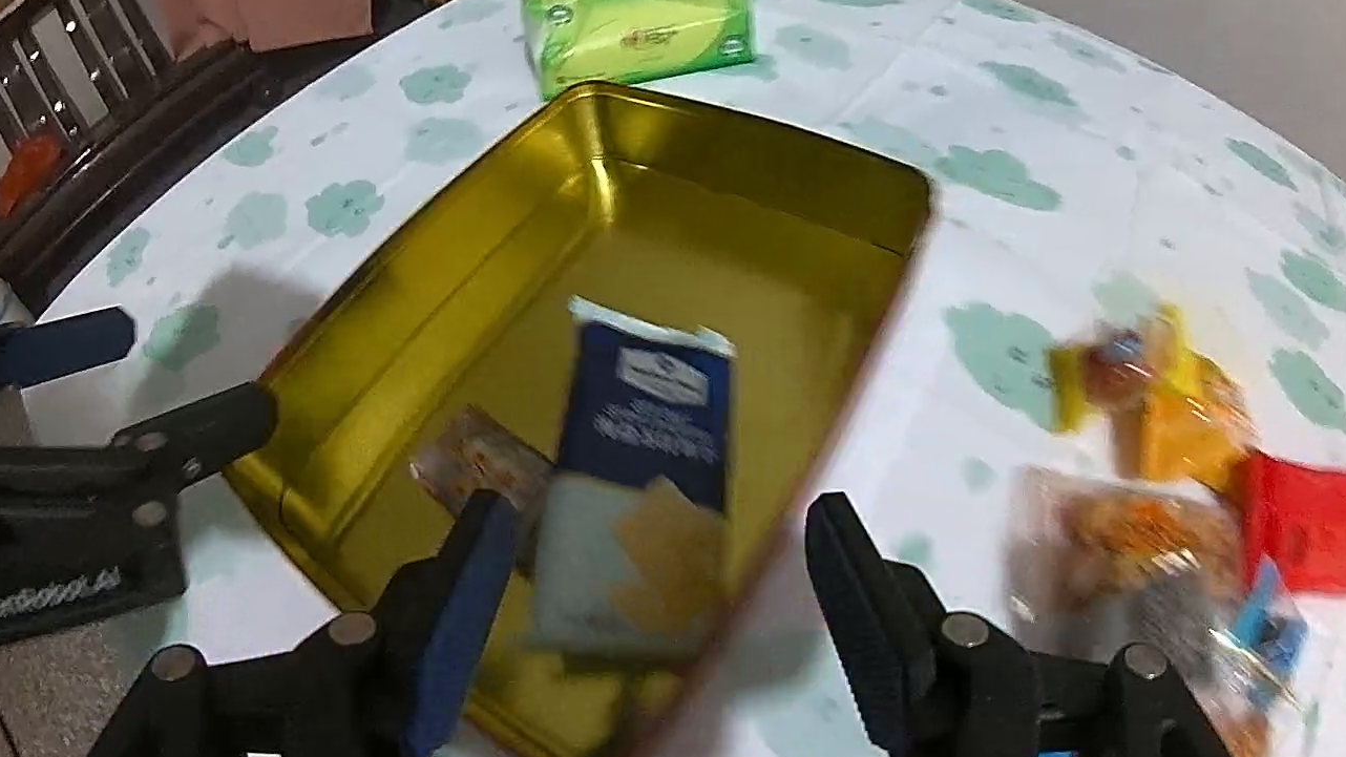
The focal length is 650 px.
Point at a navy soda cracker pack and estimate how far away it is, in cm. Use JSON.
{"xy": [630, 555], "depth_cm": 17.4}
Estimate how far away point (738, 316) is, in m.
0.26
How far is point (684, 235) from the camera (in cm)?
28.8
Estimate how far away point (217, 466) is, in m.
0.13
